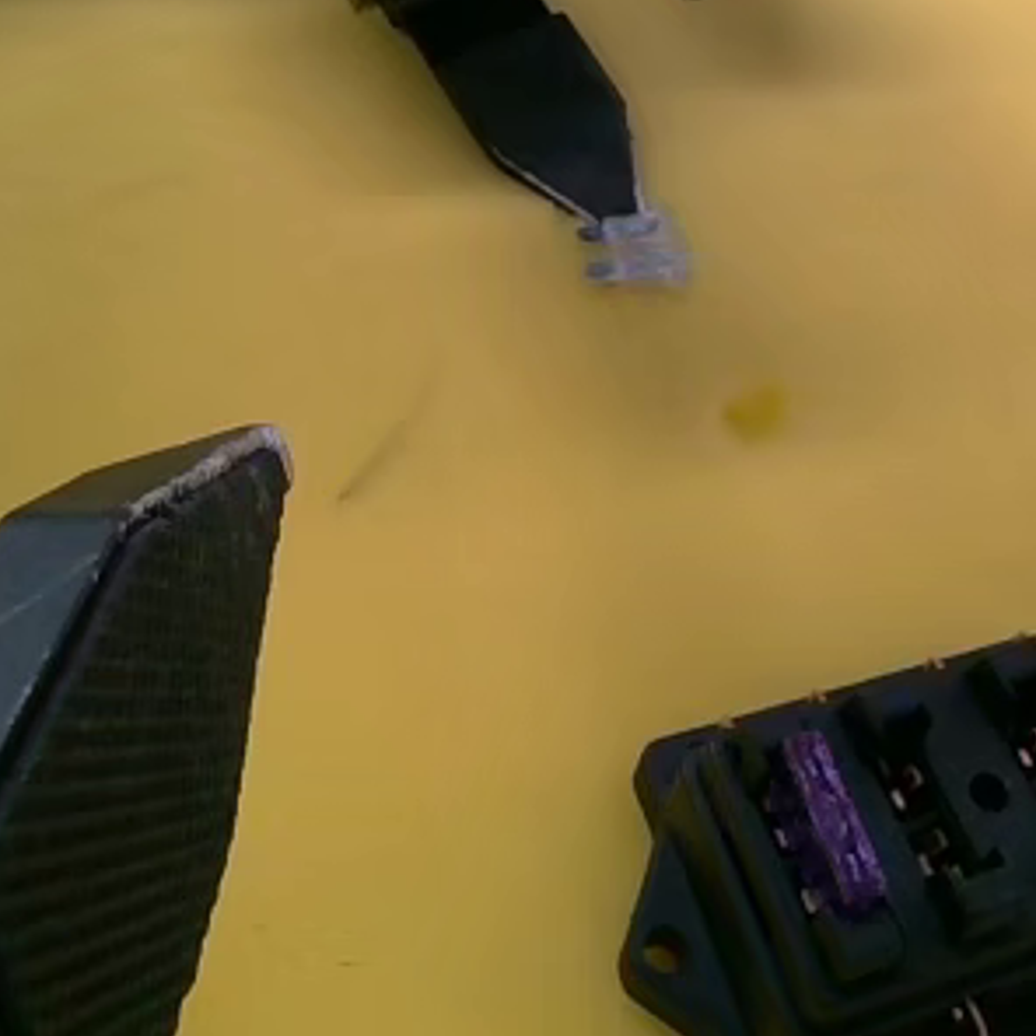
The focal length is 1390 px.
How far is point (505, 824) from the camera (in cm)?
18.2
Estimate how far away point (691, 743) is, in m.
0.18
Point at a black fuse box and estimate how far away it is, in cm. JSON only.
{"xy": [936, 880], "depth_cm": 15.6}
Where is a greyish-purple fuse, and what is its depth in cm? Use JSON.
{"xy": [813, 803], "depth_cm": 15.5}
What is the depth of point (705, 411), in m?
0.23
